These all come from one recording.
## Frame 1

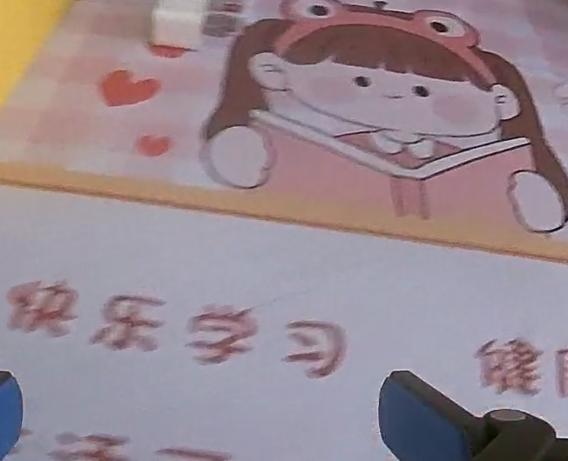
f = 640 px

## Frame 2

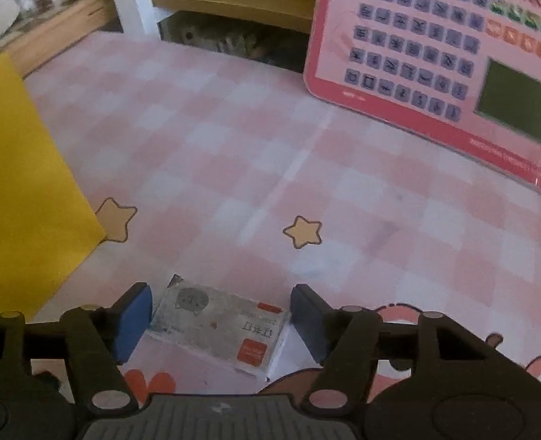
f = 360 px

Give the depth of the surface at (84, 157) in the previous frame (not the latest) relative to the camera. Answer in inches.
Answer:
12.4 inches
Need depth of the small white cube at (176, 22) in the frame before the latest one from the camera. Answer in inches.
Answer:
14.6 inches
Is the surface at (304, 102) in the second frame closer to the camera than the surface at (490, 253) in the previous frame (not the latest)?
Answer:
Yes
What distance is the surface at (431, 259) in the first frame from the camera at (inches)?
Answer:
11.8 inches
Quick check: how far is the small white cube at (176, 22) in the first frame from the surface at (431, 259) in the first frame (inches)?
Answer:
8.0 inches
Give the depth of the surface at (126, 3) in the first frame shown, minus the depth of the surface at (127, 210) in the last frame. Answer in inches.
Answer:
8.3 inches
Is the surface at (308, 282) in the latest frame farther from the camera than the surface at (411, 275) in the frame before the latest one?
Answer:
No
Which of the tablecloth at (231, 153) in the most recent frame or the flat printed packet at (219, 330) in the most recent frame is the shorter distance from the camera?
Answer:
The flat printed packet
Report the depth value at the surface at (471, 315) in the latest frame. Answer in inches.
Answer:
6.3 inches
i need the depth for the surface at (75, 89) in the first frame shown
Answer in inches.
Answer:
13.7 inches
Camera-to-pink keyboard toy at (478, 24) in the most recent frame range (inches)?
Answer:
7.2 inches
